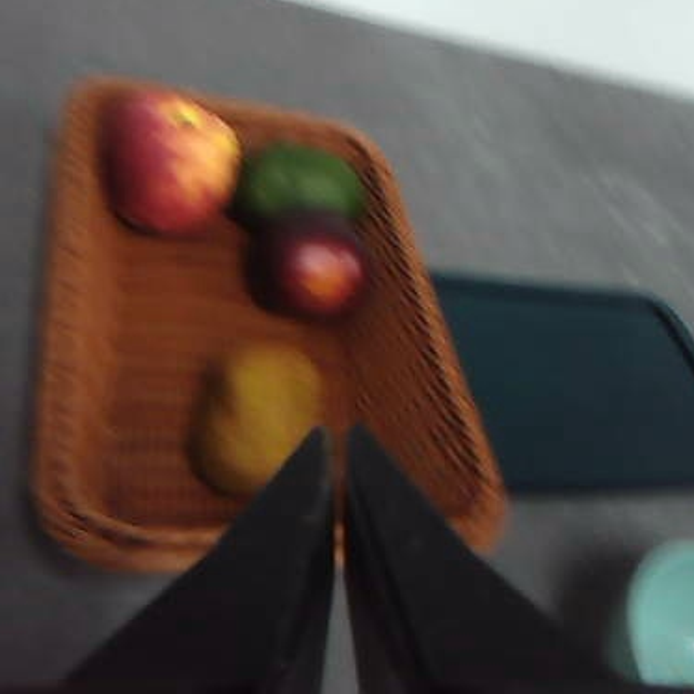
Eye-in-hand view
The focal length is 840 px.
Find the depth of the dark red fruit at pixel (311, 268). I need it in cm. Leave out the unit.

43.7

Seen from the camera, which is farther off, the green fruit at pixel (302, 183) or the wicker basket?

green fruit

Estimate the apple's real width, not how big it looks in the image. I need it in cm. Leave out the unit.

7.1

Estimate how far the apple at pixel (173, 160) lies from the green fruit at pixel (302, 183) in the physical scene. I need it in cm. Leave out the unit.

7.8

